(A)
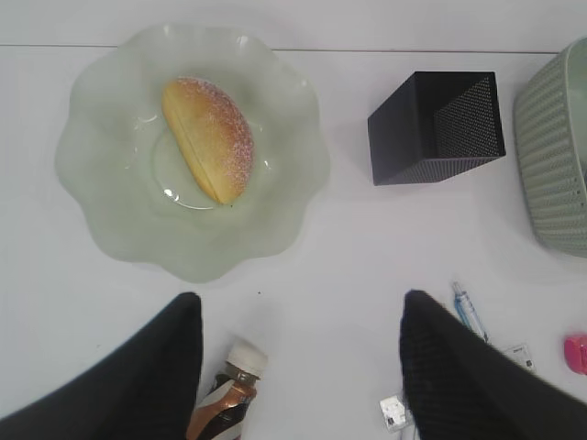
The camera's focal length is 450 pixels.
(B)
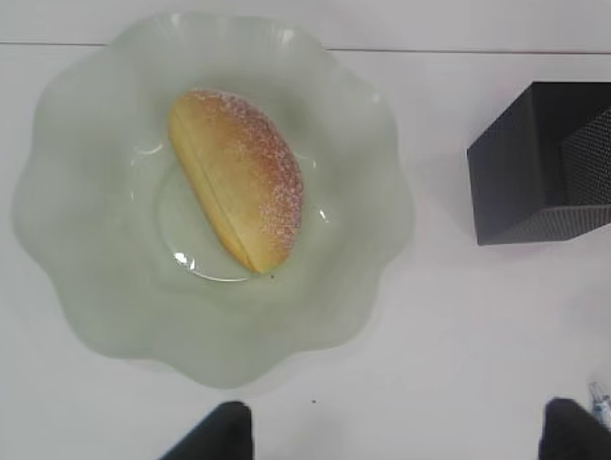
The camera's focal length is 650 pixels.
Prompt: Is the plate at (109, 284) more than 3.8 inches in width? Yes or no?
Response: yes

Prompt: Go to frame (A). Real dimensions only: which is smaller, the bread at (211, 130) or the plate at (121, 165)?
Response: the bread

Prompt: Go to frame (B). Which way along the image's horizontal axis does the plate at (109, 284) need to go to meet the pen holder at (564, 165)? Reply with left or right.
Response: right

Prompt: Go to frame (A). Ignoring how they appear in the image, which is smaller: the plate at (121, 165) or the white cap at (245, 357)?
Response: the white cap

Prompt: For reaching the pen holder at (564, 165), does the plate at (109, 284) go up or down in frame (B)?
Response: up

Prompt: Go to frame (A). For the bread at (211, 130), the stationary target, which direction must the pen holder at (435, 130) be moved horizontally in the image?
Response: left

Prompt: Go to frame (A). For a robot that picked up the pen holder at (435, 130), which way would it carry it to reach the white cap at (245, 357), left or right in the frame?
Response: left

